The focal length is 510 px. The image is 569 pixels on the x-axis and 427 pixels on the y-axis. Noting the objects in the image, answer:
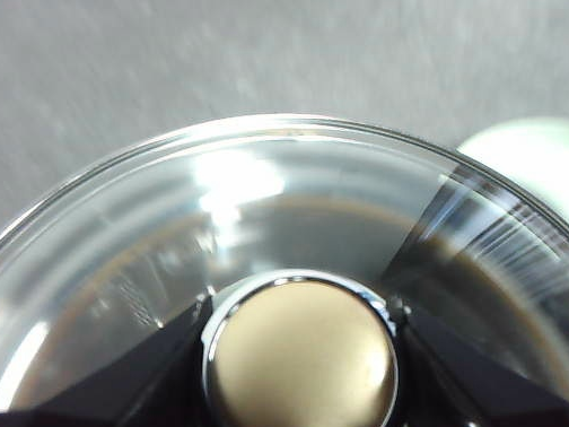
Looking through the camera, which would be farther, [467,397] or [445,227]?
[445,227]

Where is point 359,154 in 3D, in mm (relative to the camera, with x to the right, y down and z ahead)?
(27, -21, 181)

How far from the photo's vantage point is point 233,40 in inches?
19.80

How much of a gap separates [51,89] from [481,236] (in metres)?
0.41

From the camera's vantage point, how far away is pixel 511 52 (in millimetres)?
491

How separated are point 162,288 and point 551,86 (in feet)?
1.40

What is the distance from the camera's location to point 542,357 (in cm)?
16.4

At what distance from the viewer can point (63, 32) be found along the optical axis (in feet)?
1.66

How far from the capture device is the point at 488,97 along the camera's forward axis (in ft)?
1.49

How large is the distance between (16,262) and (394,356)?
4.80 inches

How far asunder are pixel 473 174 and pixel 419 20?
1.307 ft

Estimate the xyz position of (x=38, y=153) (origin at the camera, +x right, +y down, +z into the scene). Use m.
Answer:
(-0.196, -0.048, 0.418)

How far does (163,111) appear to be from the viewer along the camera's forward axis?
0.45 m

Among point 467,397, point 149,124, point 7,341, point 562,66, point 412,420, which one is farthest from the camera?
point 562,66

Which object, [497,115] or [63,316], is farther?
[497,115]

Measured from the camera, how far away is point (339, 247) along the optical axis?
18.2 centimetres

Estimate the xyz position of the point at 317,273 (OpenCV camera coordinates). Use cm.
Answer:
(0.7, 1.3, 11.0)

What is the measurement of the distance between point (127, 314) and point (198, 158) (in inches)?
2.31

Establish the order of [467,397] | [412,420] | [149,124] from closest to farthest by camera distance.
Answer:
[467,397] < [412,420] < [149,124]

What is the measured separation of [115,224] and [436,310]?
0.372 ft

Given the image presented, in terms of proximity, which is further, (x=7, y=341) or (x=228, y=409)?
(x=7, y=341)

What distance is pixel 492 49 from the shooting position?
494mm

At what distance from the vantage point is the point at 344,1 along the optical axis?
541mm
